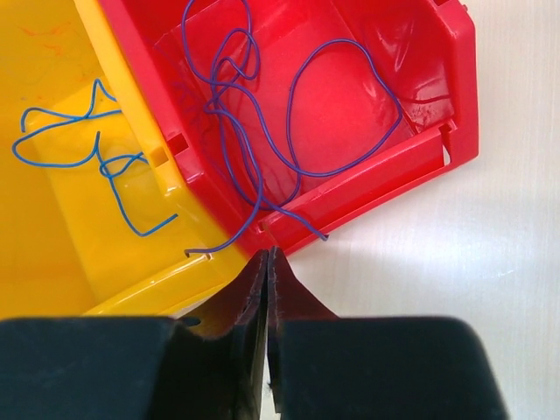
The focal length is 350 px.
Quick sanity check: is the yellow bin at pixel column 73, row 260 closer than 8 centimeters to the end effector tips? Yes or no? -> No.
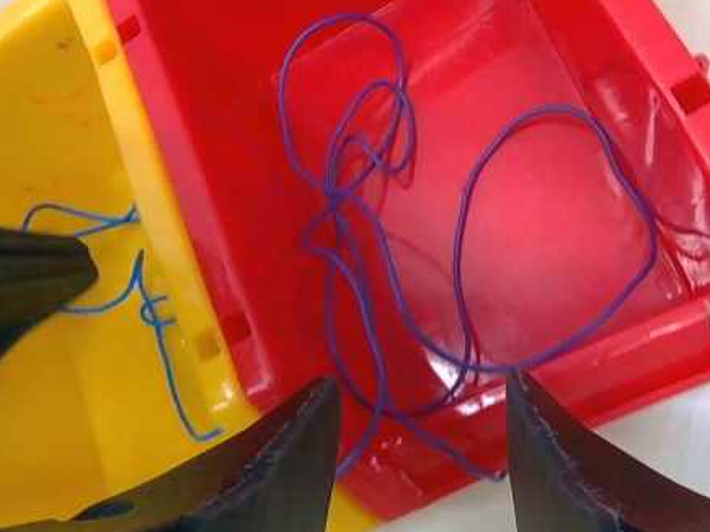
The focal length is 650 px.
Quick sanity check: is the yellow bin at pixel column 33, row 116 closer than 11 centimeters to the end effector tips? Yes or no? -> No.
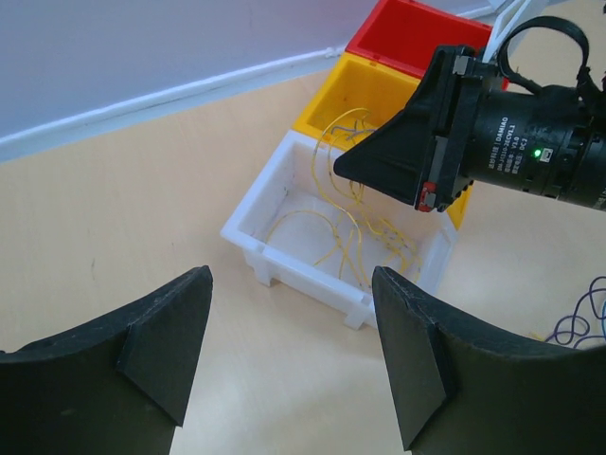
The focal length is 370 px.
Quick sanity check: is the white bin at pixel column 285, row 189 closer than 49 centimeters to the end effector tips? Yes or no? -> Yes.
